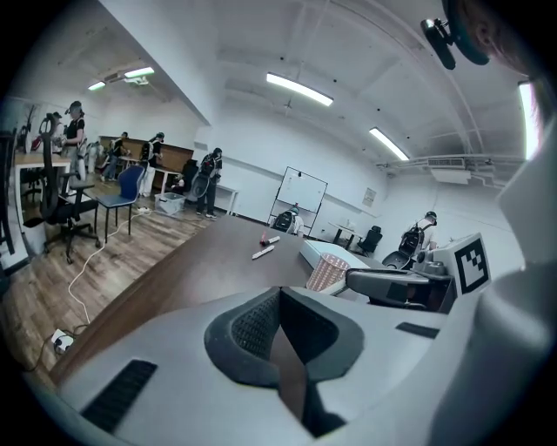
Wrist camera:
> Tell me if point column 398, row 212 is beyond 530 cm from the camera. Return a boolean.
False
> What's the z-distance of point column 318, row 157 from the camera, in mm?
About 3250 mm from the camera.
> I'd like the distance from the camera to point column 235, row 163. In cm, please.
The depth is 312 cm.
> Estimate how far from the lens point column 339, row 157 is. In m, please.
Estimated at 3.30 m.
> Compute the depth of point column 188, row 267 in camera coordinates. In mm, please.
It's about 241 mm away.
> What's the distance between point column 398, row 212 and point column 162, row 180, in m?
Estimated: 6.42 m.
